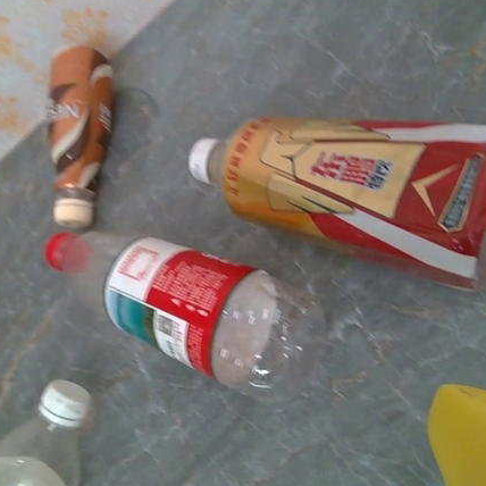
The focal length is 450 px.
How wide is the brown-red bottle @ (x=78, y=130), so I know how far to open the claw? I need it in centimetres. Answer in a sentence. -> The width across the brown-red bottle @ (x=78, y=130) works out to 5.3 cm.
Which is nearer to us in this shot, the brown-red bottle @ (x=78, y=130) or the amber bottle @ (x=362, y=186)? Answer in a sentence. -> Comparing the brown-red bottle @ (x=78, y=130) and the amber bottle @ (x=362, y=186), the smaller distance from the camera belongs to the amber bottle.
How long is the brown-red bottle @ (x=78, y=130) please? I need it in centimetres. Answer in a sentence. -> The longest side of the brown-red bottle @ (x=78, y=130) is approximately 16.7 cm.
